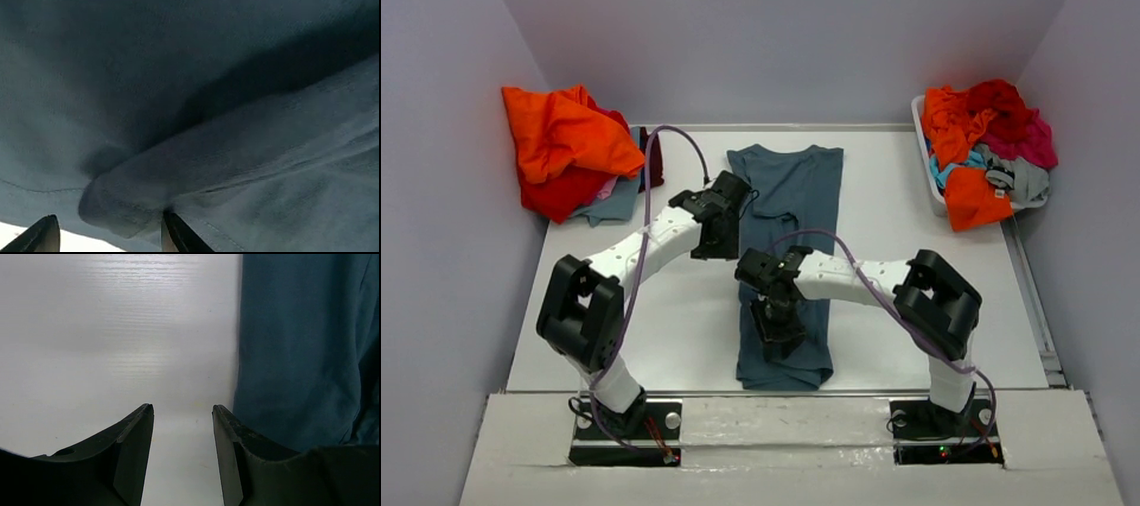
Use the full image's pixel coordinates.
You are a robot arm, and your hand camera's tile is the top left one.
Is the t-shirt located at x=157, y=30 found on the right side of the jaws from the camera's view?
yes
